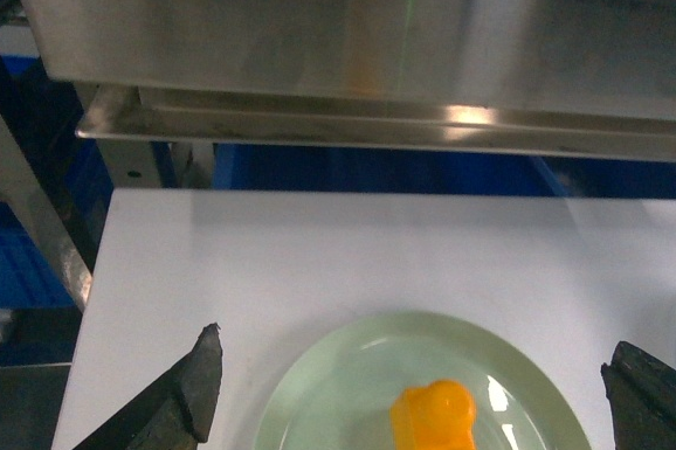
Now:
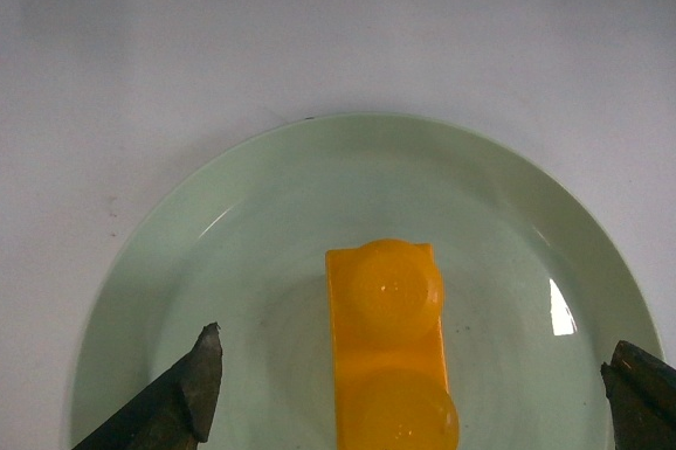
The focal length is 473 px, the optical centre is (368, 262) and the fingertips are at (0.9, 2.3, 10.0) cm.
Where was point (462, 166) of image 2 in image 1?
[464, 342]
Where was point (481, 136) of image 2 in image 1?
[475, 325]
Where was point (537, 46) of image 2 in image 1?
[495, 270]
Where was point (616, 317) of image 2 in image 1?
[566, 435]
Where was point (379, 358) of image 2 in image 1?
[441, 448]
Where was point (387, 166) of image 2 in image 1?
[419, 342]
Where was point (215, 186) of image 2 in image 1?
[321, 353]
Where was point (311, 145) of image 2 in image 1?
[376, 329]
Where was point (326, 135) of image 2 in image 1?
[386, 323]
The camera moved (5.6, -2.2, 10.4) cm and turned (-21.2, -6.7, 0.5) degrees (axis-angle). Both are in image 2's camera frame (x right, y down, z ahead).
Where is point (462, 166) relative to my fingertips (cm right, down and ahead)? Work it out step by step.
Match in image 1: (464, 342)
Lens distortion: small
Corrected for the turn = (464, 342) rotated by (21.2, 6.7, -0.5) degrees = (525, 163)
Shift in x = 525 - 462 = 63 px
Pixels from centre = 525 - 368 = 157 px
Depth = (focal length * move right - pixels from centre * move ahead) / shift = (473 * 5.6 - 157 * 10.4) / 63 = (2648.8 - 1632.8) / 63 = 1016 / 63 = 16.1 cm
Right of the camera = (x - centre x) * depth / focal length = (462 - 368) * 16.1 / 473 = 3.2 cm
Down from the camera = (y - centre y) * depth / focal length = (166 - 262) * 16.1 / 473 = -3.3 cm
From the fingertips = (right, down, depth) - fingertips = (3.2, -3.3, 16.1) - (0.9, 2.3, 10.0) = (2.3, -5.6, 6.1) cm
Would closing now pinch that exact spot? no
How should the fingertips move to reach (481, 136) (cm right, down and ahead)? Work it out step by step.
Match in image 1: (475, 325)
Lens distortion: small
Corrected for the turn = (475, 325) rotated by (21.2, 6.7, -0.5) degrees = (538, 145)
Shift in x = 538 - 481 = 57 px
Pixels from centre = 538 - 368 = 170 px
Depth = (focal length * move right - pixels from centre * move ahead) / shift = (473 * 5.6 - 170 * 10.4) / 57 = (2648.8 - 1768) / 57 = 880.8 / 57 = 15.5 cm
Right of the camera = (x - centre x) * depth / focal length = (481 - 368) * 15.5 / 473 = 3.7 cm
Down from the camera = (y - centre y) * depth / focal length = (136 - 262) * 15.5 / 473 = -4.1 cm
From the fingertips = (right, down, depth) - fingertips = (3.7, -4.1, 15.5) - (0.9, 2.3, 10.0) = (2.8, -6.4, 5.5) cm
Would closing now pinch that exact spot? no
